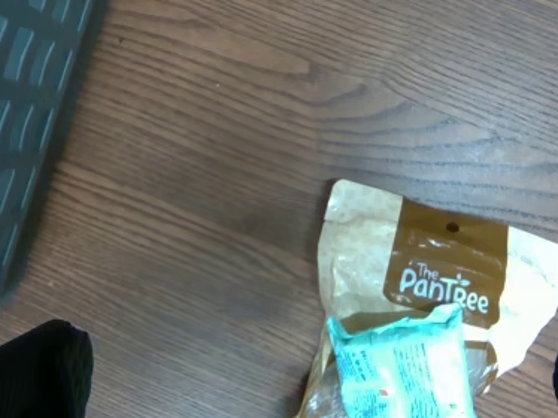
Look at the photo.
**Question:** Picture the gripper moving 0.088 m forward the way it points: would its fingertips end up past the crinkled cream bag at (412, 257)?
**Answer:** No.

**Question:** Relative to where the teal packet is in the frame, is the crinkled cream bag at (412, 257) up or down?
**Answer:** Up.

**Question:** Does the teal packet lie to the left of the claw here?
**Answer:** No.

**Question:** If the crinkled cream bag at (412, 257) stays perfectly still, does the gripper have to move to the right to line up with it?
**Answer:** Yes.

